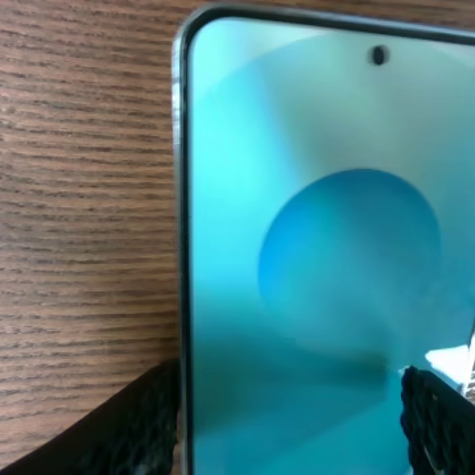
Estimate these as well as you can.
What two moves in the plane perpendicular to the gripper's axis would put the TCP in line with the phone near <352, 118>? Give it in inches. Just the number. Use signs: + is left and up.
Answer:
-0.5, 2.2
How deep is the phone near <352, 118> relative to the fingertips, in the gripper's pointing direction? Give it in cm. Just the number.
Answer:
1.2
